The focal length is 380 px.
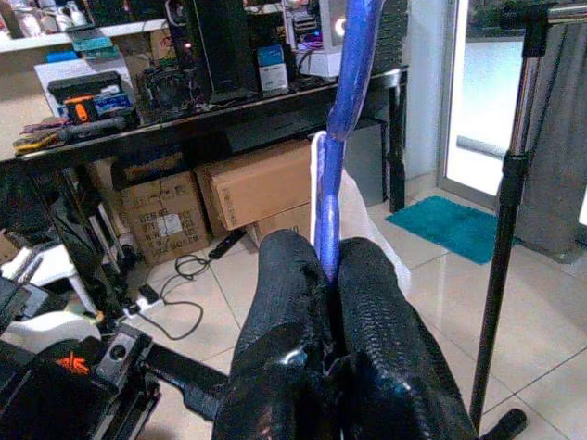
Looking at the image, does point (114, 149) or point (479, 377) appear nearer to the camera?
point (479, 377)

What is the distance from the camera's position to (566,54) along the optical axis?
100.7cm

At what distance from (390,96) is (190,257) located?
1.070m

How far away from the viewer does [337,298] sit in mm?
78

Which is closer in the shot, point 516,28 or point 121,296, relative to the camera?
point 516,28

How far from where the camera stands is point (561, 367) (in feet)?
3.158

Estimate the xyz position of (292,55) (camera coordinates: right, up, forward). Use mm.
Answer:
(-3, 641, 1436)

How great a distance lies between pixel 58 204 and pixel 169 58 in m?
0.657

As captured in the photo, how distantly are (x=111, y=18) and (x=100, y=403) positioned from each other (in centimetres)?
150.6

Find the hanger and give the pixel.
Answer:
(332, 210)

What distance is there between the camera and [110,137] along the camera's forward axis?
1.113 m

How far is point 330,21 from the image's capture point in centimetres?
126.4

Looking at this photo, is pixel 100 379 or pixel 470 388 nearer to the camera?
pixel 100 379

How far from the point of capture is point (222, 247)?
1.612 metres

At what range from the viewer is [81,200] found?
140.0 centimetres

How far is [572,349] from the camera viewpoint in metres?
0.992

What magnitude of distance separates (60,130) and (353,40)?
1259 millimetres

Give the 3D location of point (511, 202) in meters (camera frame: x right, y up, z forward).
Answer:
(0.305, 0.025, 0.519)
